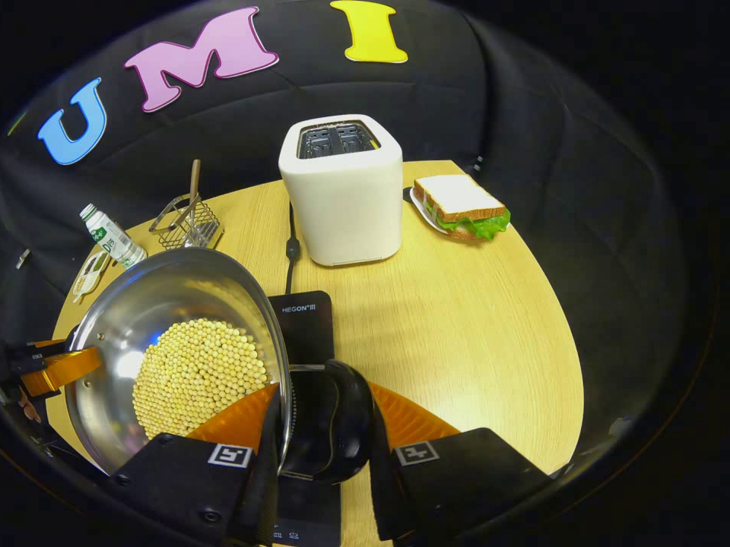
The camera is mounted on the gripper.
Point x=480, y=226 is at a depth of 12.0 inches.
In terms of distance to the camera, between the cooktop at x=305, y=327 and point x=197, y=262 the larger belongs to the cooktop at x=305, y=327.
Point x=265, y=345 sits 6.7 inches from the camera.
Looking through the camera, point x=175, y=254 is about 6.5 inches away.
